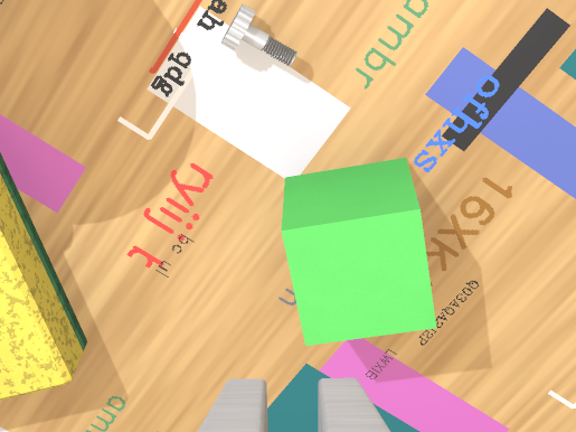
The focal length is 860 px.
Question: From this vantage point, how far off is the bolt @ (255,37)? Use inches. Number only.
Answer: 10.8

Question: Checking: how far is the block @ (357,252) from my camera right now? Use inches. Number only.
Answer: 10.6

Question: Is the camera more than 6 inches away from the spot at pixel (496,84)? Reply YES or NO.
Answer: YES

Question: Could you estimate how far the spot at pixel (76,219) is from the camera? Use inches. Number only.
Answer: 12.4

